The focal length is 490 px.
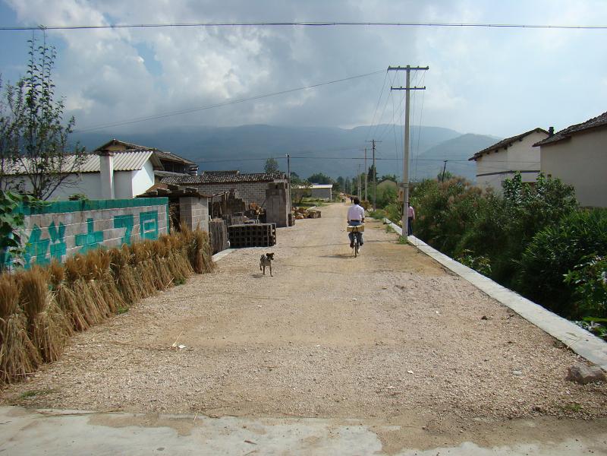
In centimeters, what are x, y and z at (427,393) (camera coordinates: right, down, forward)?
(116, 155, 462)

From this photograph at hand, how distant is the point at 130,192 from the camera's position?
34.3m

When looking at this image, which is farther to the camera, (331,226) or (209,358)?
(331,226)

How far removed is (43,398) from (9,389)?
469 millimetres

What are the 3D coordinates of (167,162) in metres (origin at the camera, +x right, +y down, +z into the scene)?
(-13.92, -6.71, 50.38)

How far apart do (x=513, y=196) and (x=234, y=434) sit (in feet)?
53.3

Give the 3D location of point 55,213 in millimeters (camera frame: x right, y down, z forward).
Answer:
(-3992, -226, 7918)

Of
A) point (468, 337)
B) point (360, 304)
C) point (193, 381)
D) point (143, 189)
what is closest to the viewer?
point (193, 381)

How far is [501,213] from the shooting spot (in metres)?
18.0

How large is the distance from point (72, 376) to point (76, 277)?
2.00 metres

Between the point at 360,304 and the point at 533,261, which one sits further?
the point at 533,261

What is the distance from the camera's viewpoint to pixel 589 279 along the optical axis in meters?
8.46

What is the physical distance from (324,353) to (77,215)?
537 centimetres

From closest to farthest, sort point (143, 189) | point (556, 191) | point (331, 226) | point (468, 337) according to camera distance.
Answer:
1. point (468, 337)
2. point (556, 191)
3. point (331, 226)
4. point (143, 189)

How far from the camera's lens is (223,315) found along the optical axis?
25.3ft

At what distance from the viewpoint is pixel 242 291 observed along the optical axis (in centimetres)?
966

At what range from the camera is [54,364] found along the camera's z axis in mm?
5438

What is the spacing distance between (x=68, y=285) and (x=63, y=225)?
1933mm

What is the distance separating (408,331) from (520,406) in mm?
2443

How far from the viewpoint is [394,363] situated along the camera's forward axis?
5.43 meters

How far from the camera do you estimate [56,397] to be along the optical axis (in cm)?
461

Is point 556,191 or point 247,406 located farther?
point 556,191

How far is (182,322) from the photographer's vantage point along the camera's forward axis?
734 centimetres
